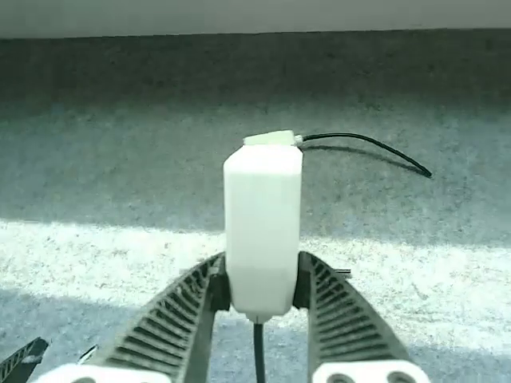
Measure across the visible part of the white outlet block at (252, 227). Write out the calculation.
True size ≈ 2.2 cm
Endpoints: (224, 227), (299, 227)
Apparent size = 299 − 224 = 75 px
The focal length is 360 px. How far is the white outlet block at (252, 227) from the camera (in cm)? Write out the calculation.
Distance from the camera = focal length × true size / apparent size = 360 × 2.2 / 75 = 10.6 cm
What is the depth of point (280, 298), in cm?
11.3
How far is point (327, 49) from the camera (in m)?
0.404
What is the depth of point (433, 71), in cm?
37.7
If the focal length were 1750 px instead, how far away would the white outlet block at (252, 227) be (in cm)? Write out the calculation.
Distance from the camera = focal length × true size / apparent size = 1750 × 2.2 / 75 = 51.3 cm
